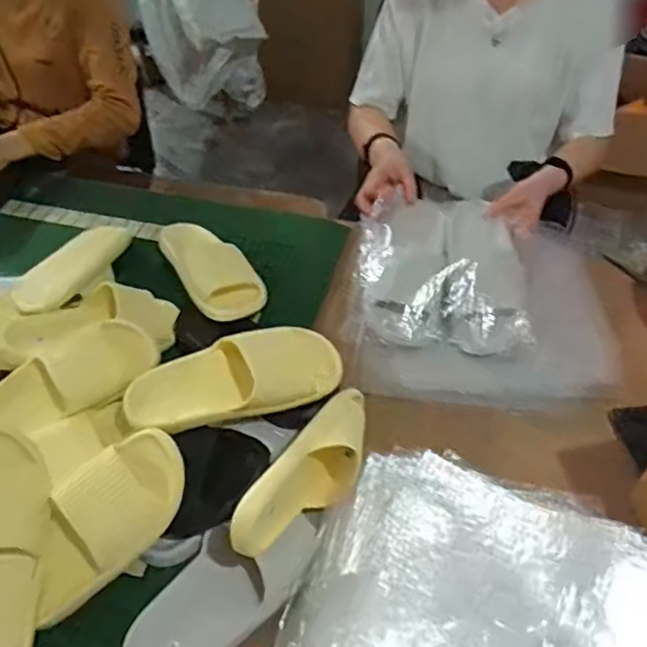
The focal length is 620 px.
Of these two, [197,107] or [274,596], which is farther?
[197,107]

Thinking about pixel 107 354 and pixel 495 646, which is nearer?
pixel 495 646

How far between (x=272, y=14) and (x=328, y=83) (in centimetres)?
29.7

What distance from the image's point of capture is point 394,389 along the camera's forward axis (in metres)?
0.798

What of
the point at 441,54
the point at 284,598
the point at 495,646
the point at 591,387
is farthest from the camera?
the point at 441,54

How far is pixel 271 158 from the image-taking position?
2.320 meters

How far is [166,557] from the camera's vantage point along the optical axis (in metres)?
0.661

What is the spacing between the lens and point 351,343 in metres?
0.864

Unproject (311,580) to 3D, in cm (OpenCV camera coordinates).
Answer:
(-1.2, 27.0, 64.7)

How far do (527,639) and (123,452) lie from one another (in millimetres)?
436

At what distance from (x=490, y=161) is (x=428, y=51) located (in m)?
0.221

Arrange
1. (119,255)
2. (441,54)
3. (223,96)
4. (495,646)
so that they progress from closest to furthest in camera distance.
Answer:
1. (495,646)
2. (119,255)
3. (441,54)
4. (223,96)

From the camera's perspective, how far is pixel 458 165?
1121 mm

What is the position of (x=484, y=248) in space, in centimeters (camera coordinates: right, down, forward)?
(23.7, -11.0, 90.8)

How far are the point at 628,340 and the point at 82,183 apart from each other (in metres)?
0.937

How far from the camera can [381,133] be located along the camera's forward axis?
1107 mm

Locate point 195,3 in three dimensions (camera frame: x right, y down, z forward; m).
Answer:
(-0.354, -0.882, 1.700)

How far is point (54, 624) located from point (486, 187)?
3.085ft

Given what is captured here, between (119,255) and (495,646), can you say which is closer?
(495,646)

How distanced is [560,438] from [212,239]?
564 millimetres

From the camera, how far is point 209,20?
171.4 cm

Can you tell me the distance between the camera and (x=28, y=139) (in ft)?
3.522

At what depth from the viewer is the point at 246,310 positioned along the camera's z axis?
862 millimetres
